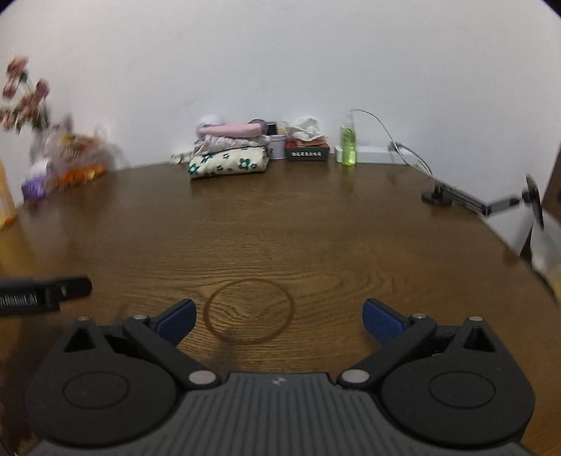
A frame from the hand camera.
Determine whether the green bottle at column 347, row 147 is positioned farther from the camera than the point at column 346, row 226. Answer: Yep.
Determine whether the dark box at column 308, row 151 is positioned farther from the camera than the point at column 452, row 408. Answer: Yep.
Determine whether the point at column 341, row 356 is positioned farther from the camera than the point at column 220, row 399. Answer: Yep.
